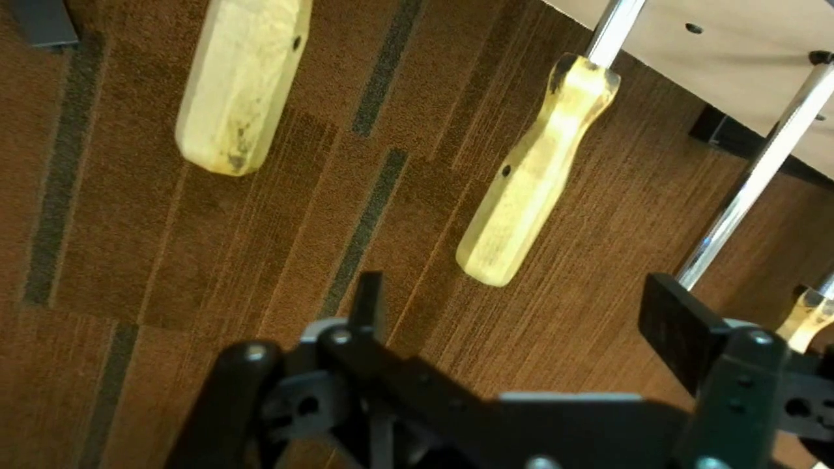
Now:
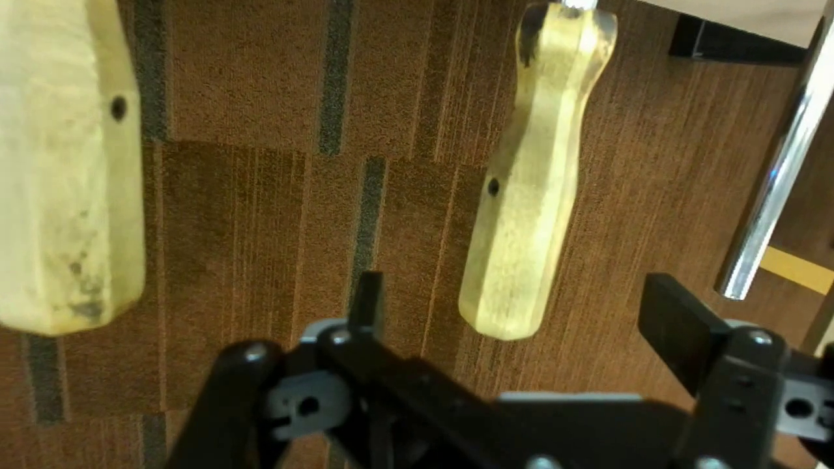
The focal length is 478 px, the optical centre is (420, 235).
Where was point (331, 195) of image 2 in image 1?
[350, 172]
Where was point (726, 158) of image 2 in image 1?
hidden
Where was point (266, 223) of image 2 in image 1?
[285, 179]
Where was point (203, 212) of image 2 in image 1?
hidden
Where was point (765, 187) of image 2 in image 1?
[702, 242]
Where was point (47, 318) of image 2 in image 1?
[214, 157]
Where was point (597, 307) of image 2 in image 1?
[560, 346]
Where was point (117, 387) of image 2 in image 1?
[105, 290]
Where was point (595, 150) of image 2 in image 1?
[598, 201]
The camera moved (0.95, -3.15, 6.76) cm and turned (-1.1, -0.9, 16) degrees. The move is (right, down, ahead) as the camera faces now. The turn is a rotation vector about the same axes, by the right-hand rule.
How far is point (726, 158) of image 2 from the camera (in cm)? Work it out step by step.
Match in image 1: hidden, so can't triangulate
Depth ≈ 126.1 cm
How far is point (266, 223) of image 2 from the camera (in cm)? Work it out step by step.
Match in image 1: (285, 179)
Lens distortion: small
With the camera's turn undone = (285, 179) rotated by (1.1, 0.9, -16) degrees = (281, 208)
Parallax in x = 281 − 266 = 15 px
Pixels from centre = 281 − 420 = -139 px
Depth = (focal length × move right − pixels from centre × move ahead) / parallax = (478 × 0.95 − (-139) × 6.76) / 15 = (454.1 − (-939.64)) / 15 = 1393.74 / 15 = 92.9 cm
